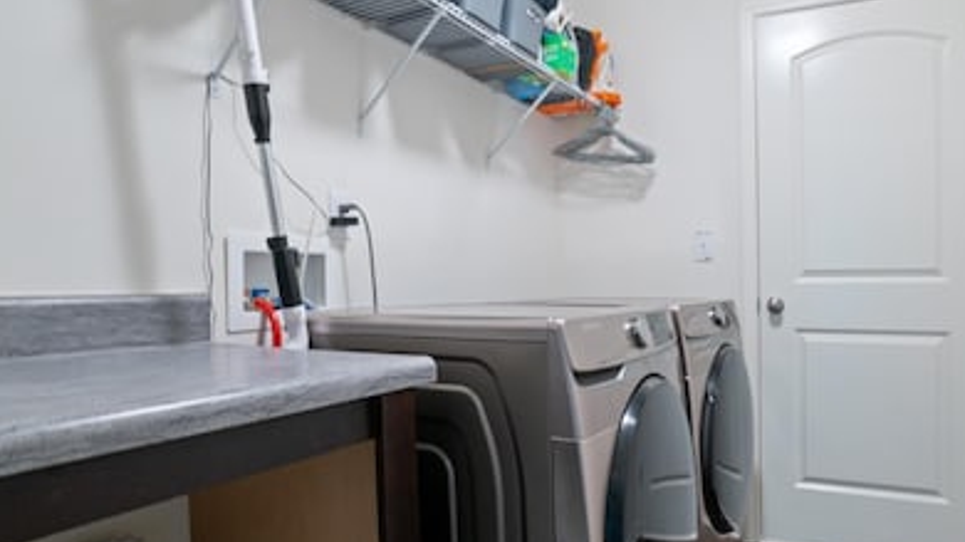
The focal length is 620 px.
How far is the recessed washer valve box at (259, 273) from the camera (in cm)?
120.4
